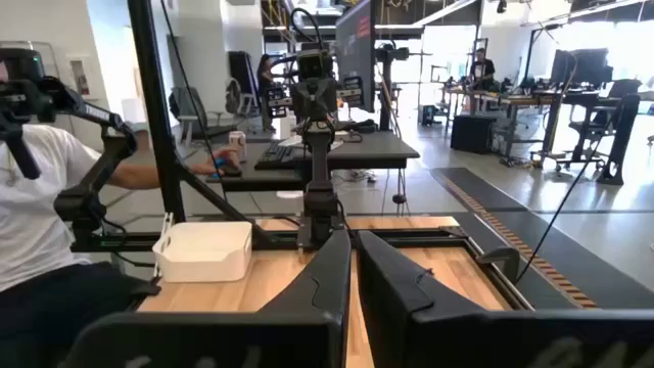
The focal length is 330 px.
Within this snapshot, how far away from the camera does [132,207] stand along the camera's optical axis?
10.445ft

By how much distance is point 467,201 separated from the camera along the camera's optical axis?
10.585 feet

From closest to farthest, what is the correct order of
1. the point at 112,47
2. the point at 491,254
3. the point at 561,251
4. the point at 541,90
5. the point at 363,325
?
the point at 363,325 → the point at 491,254 → the point at 561,251 → the point at 541,90 → the point at 112,47

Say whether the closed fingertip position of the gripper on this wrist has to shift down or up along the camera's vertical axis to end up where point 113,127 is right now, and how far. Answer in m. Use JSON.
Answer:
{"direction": "up", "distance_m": 0.156}

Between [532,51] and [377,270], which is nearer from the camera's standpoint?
[377,270]

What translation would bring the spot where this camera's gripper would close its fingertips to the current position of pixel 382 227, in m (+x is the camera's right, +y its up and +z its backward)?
(0.153, -0.098, -0.813)

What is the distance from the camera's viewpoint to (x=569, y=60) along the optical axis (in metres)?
3.640

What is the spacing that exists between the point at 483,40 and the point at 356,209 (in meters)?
3.633

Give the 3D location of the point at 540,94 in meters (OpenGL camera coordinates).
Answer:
(2.673, 1.131, -4.034)

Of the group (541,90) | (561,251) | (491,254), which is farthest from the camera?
(541,90)

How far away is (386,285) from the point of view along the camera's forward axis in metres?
0.071

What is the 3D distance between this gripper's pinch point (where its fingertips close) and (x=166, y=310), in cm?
64.7

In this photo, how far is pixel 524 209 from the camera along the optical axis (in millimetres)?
3058

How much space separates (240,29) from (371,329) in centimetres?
559.5

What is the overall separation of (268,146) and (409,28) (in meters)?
4.489

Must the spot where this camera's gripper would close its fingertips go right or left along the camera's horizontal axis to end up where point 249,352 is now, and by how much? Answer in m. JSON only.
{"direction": "left", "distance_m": 0.019}

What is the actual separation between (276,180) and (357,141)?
391mm

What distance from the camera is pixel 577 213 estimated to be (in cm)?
294.8

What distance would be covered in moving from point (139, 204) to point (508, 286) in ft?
11.096

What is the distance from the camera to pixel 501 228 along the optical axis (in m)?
2.694

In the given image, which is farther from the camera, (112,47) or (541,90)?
(112,47)

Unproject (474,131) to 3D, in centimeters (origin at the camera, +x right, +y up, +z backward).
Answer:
(224.3, 81.4, -488.5)

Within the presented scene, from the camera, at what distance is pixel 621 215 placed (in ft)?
9.464

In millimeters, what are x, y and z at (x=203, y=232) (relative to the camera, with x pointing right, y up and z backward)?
(-291, -113, -795)

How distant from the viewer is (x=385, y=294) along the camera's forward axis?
72 millimetres

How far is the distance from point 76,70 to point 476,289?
5733 mm
